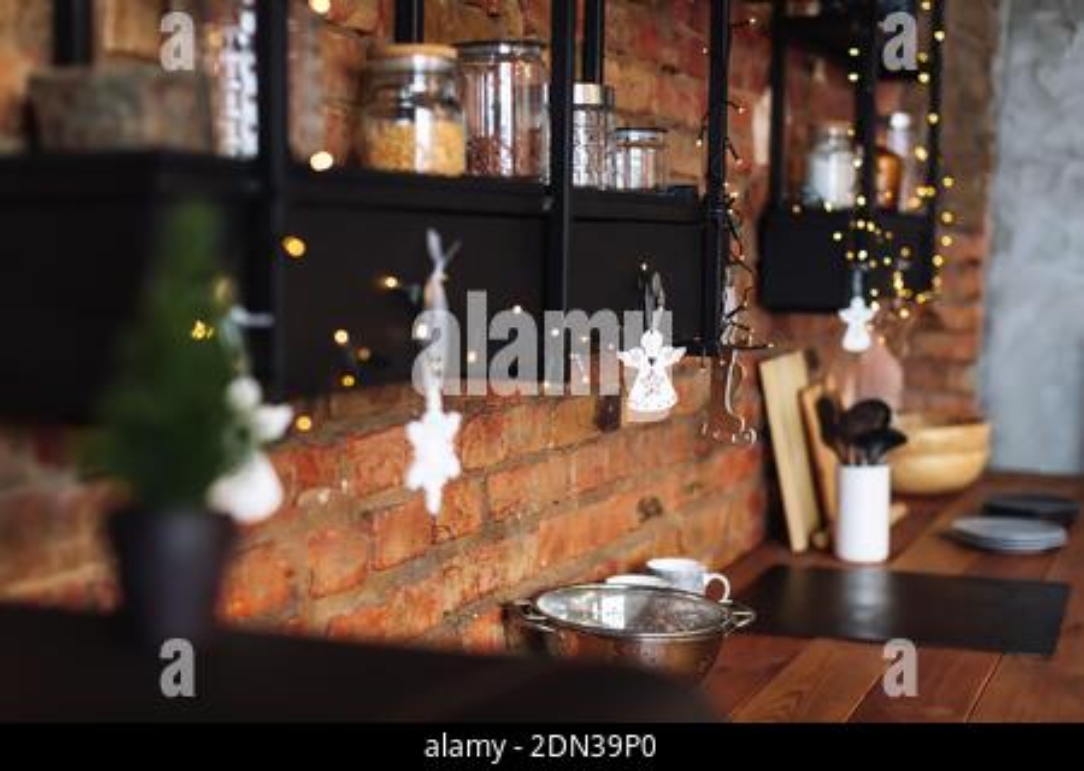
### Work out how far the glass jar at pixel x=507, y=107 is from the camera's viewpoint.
270 cm

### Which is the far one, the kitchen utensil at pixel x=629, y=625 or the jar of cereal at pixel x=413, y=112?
the kitchen utensil

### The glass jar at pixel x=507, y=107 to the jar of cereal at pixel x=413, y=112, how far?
24 cm

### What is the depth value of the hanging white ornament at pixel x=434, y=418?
247 cm

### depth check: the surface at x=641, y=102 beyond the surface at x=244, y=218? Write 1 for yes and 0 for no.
1

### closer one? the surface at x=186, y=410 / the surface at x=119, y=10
the surface at x=186, y=410

